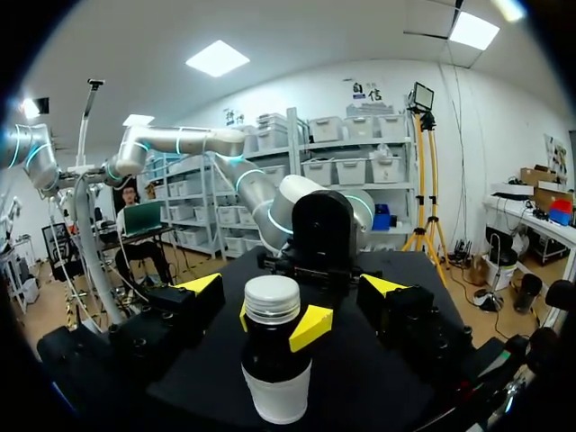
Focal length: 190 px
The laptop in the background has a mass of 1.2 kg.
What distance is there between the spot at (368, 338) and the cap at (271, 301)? 0.27 metres
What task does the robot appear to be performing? Grasping a bottle-like container
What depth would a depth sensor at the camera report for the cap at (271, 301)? 0.11 metres
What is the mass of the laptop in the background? The laptop has a mass of 1.2 kg.
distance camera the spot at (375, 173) 1.55 metres
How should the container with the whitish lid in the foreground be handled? It should be held firmly around its body and kept upright.
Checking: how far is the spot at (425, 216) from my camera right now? 1.80 metres
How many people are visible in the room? One person is visible in the room.
